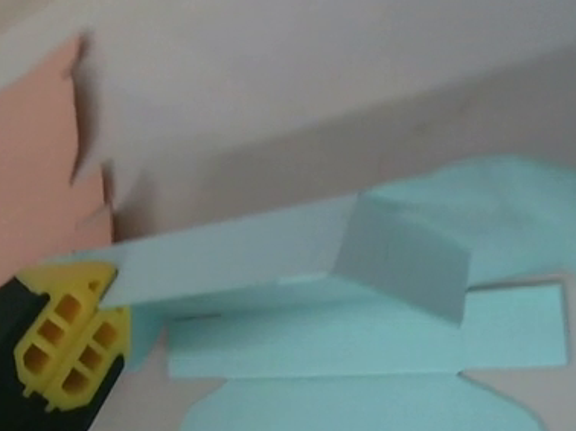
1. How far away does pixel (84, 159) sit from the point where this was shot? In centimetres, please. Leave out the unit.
49
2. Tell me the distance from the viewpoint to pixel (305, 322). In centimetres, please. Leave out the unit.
33
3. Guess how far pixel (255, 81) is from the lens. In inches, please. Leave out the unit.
16
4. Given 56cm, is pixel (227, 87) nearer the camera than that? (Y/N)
Y
